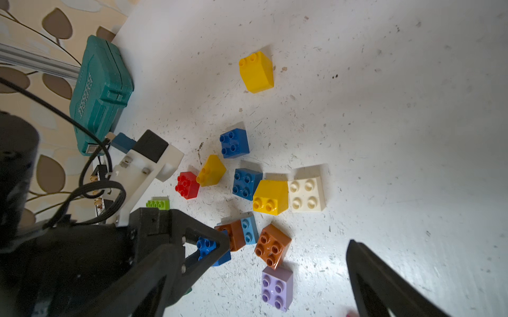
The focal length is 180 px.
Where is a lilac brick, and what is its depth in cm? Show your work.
Pixel: (276, 280)
Endpoints: (261, 288), (292, 289)
Span in pixels = sqrt((292 - 261)**2 + (289 - 288)**2) = 31 px
Real span ~ 3.5 cm
Depth = focal length * real span / span in pixels = 180 * 3.5 / 31 = 20.3 cm
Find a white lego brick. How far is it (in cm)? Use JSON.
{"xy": [305, 189], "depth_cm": 18.1}
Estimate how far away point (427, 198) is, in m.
0.149
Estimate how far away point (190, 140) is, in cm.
31.3
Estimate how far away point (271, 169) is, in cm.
22.9
